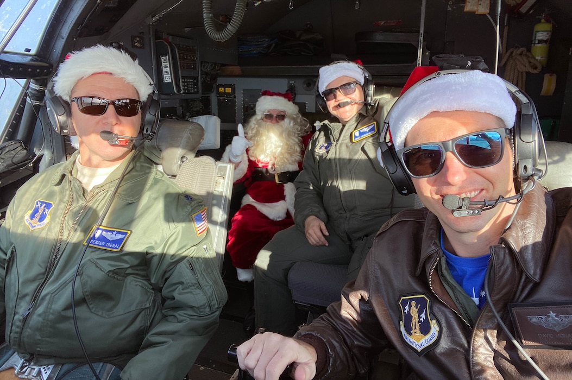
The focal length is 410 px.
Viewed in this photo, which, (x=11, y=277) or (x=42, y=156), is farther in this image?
(x=42, y=156)

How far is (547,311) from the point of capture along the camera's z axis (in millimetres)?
790

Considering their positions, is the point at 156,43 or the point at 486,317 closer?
the point at 486,317

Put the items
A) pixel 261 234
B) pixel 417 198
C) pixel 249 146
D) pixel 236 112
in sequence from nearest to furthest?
pixel 417 198, pixel 261 234, pixel 249 146, pixel 236 112

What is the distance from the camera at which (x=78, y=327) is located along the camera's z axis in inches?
48.3

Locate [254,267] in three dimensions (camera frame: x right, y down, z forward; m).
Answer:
(-0.18, 0.44, 2.32)

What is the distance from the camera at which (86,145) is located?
1431mm

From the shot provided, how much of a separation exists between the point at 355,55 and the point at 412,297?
331 centimetres

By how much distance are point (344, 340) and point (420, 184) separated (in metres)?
0.47

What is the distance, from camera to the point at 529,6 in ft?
9.11

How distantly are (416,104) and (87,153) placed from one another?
1121mm

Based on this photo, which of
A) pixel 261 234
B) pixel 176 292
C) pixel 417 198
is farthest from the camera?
pixel 261 234

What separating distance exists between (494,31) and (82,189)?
292 centimetres

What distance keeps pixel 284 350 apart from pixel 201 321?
0.41m

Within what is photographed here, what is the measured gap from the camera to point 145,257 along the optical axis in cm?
131

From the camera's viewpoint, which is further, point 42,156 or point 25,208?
point 42,156

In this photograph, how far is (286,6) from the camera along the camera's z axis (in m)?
3.87

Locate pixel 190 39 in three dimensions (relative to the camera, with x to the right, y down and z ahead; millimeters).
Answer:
(-768, -1217, 3305)

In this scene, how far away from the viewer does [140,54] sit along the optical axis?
9.56 feet

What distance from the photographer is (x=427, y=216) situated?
1085 mm

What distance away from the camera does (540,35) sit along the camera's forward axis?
2.82m

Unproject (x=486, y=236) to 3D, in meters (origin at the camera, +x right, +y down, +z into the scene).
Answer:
(0.46, 0.11, 0.95)

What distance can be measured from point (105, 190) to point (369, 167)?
4.50ft
